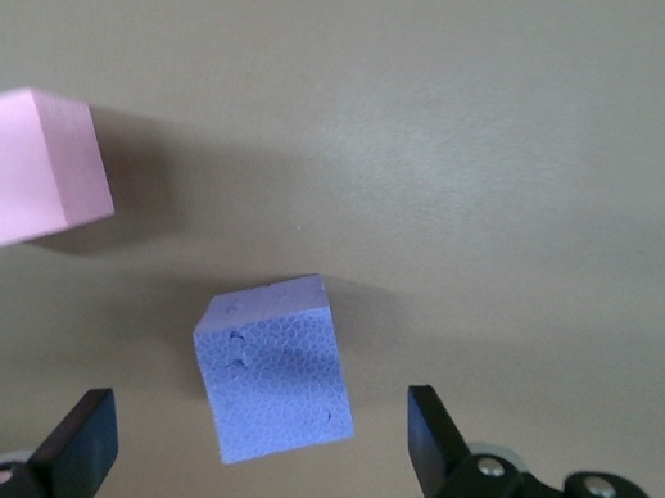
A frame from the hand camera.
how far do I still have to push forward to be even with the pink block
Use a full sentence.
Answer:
The axial distance from the jaws to the pink block is 1.9 in.
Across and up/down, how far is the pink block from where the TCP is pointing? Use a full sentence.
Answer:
Depth aside, aligning with the pink block needs a move of 4.3 in left and 2.8 in up.
